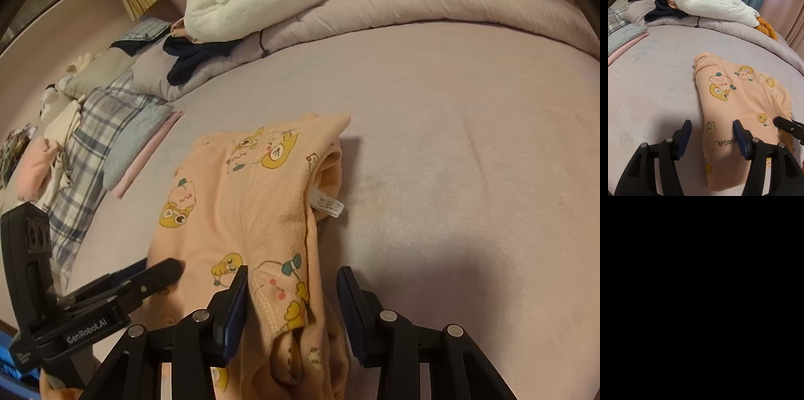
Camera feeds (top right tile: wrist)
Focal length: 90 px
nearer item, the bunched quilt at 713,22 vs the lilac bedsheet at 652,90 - the lilac bedsheet
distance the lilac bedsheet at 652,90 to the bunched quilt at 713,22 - 17.6 inches
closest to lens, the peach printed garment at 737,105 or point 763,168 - point 763,168
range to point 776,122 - 4.7 inches
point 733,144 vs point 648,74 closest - point 733,144
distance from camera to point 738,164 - 3.2 inches
